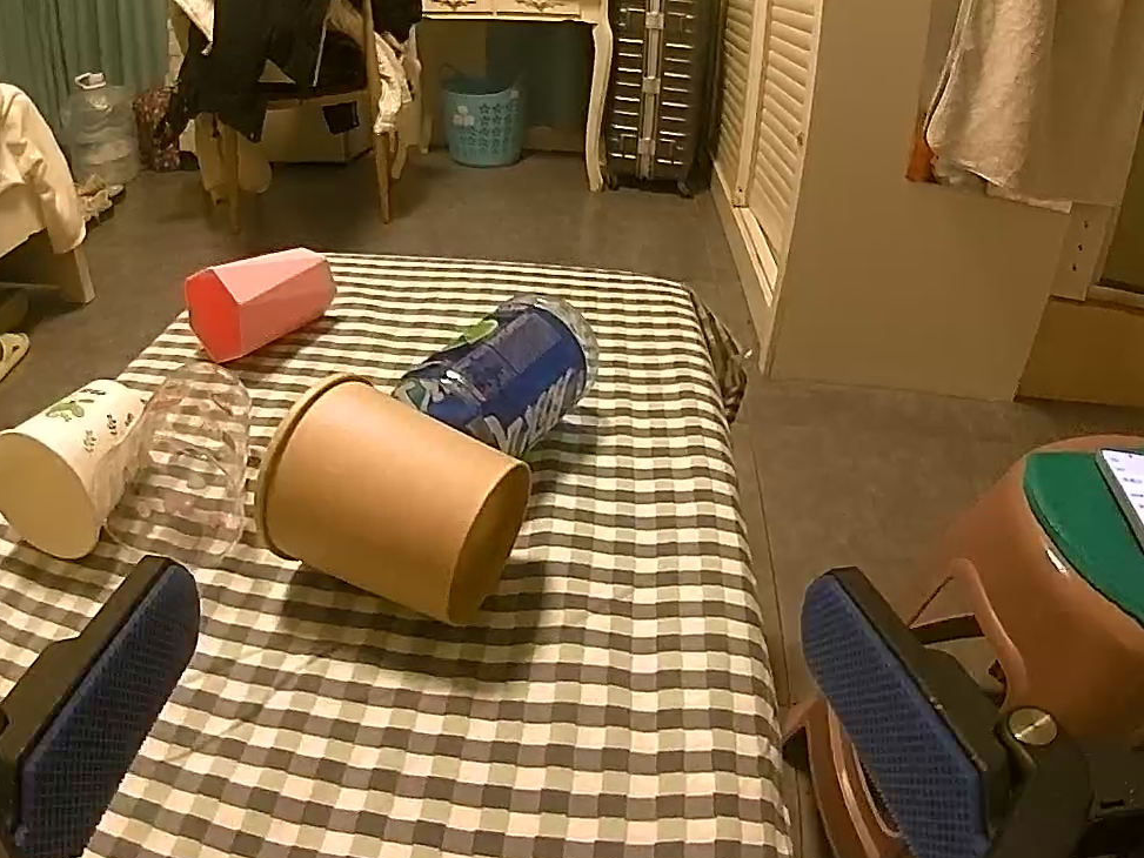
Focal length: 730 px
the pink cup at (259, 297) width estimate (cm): 5.8
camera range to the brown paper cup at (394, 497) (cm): 25.8
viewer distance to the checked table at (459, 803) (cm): 21.3
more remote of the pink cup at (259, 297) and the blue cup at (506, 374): pink cup
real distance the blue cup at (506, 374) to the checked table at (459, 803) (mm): 196
